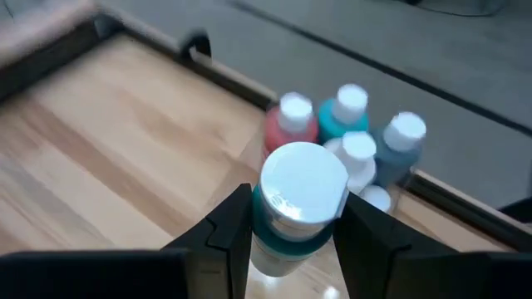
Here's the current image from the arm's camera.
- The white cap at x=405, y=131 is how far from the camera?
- 22.6 cm
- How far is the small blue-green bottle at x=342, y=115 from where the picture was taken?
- 24.2 cm
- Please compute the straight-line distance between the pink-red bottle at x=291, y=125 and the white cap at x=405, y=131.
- 9.5 cm
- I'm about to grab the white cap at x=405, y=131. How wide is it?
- 2.8 cm
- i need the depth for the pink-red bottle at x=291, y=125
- 23.1 cm
